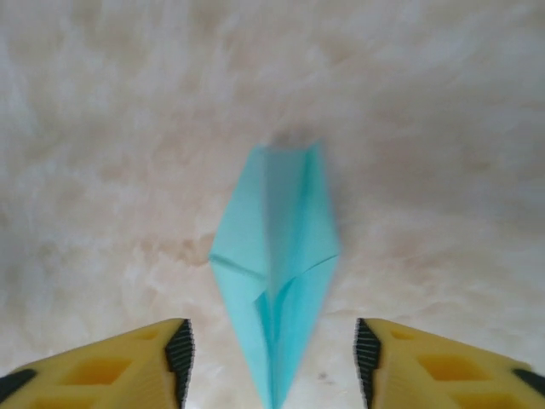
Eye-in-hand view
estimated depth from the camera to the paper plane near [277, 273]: 25.3 cm
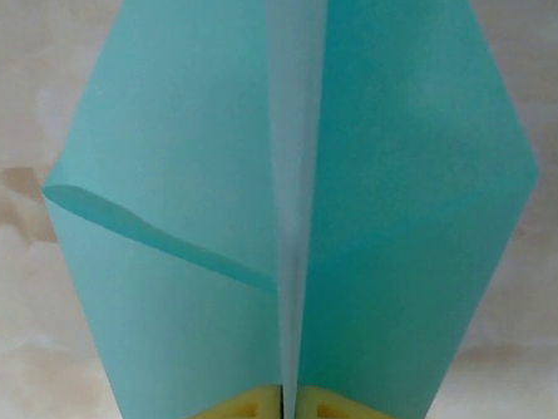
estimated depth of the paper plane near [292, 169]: 11.9 cm
